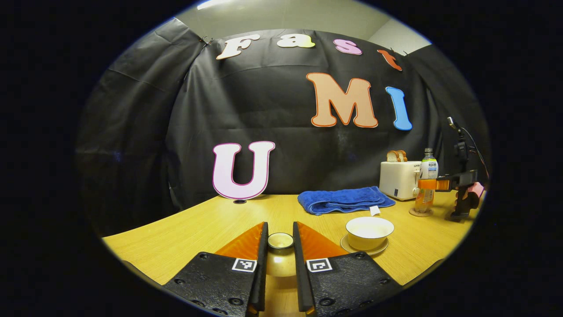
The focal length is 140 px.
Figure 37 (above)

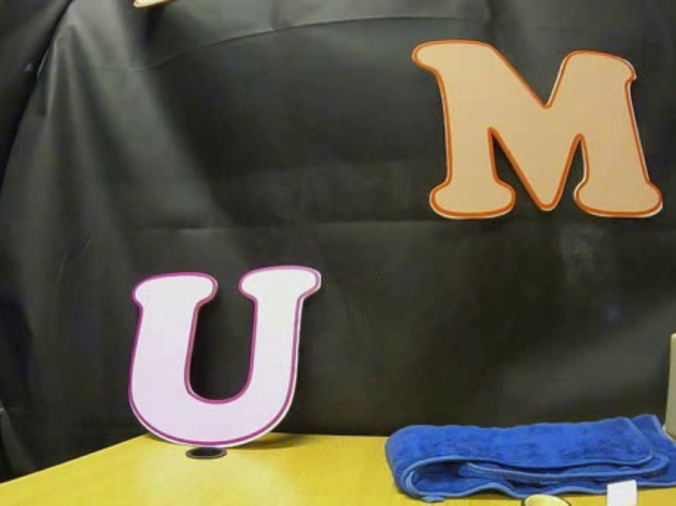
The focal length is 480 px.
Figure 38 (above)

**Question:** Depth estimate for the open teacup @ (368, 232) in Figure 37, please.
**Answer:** Roughly 17.7cm.

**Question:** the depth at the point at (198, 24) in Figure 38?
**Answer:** It's about 79.3cm away.

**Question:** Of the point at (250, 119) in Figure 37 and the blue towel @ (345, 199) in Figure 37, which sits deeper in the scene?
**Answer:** The farther one is the point at (250, 119) in Figure 37.

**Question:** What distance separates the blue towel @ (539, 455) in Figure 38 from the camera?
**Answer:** The camera is 42.5cm from the blue towel @ (539, 455) in Figure 38.

